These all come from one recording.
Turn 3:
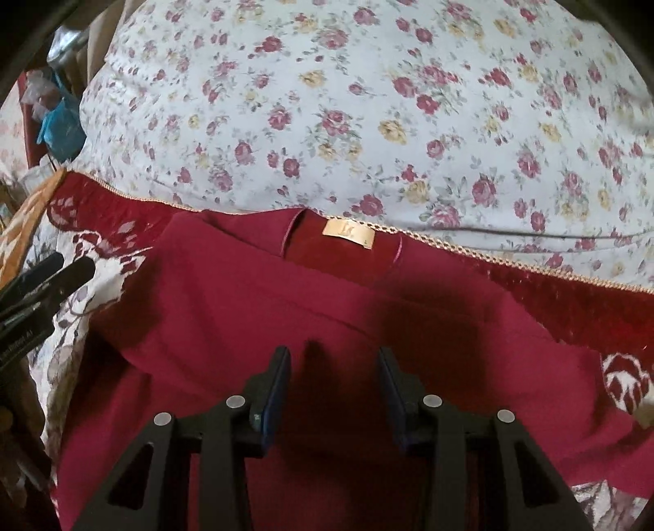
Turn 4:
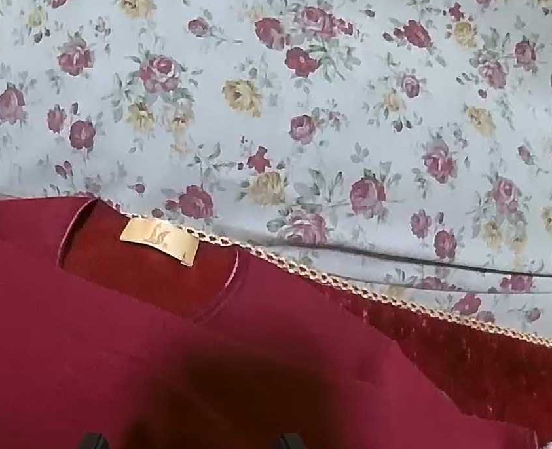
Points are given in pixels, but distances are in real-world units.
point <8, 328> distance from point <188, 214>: 6.0 in
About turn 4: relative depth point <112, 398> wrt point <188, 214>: -5.5 in
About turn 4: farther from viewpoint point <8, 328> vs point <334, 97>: point <334, 97>
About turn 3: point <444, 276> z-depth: 7.8 in
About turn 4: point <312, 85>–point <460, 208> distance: 5.1 in
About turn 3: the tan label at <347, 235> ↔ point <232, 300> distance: 4.6 in
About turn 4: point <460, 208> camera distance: 10.8 in
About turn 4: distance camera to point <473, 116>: 11.0 in
